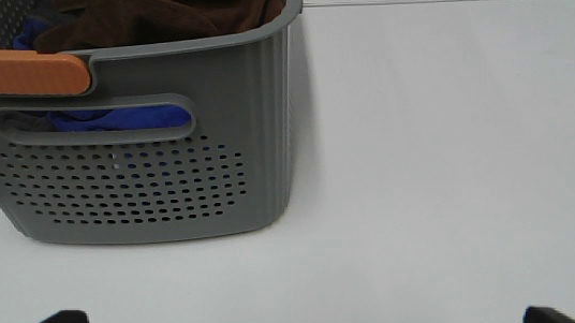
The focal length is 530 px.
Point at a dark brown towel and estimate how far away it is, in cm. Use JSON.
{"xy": [163, 5], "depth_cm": 42.9}
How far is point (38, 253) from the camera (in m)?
0.436
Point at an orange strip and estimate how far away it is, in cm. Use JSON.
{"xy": [24, 72], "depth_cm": 28.5}
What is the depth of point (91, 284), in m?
0.416
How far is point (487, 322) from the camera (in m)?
0.393
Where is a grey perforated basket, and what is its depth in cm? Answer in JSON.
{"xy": [147, 188], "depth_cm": 37.8}
